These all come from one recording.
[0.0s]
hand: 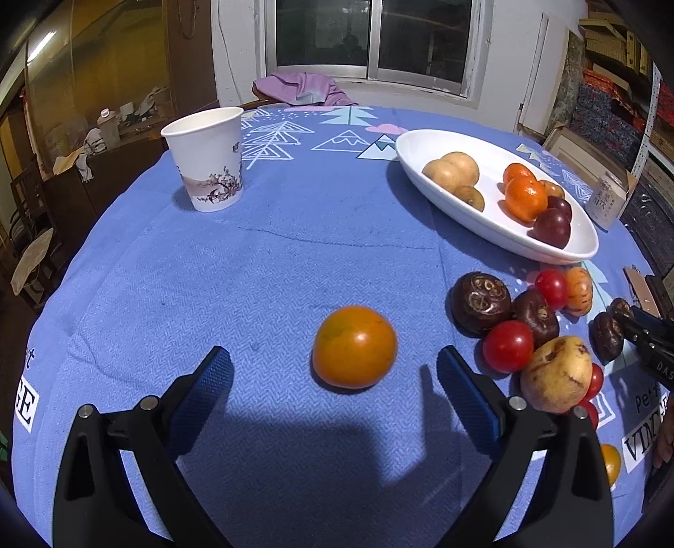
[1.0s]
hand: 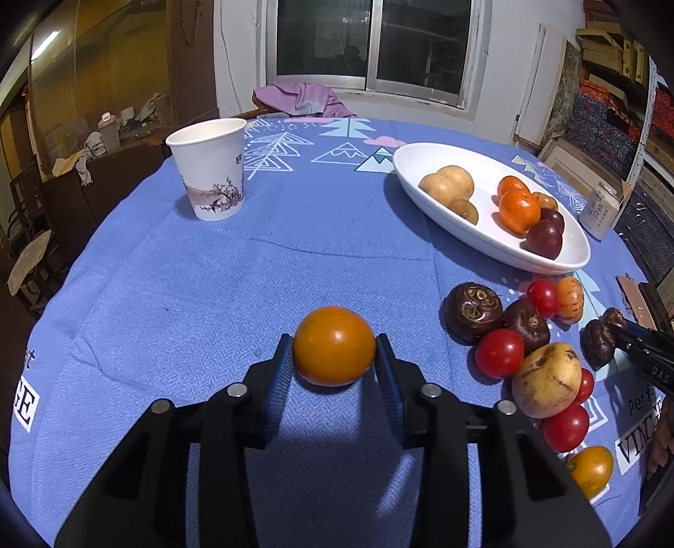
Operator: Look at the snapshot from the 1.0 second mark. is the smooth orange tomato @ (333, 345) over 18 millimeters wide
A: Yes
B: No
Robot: A
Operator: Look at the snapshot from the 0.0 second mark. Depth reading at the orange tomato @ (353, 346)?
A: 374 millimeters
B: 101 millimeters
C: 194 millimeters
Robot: B
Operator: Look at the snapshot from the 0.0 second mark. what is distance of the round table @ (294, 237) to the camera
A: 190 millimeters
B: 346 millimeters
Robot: A
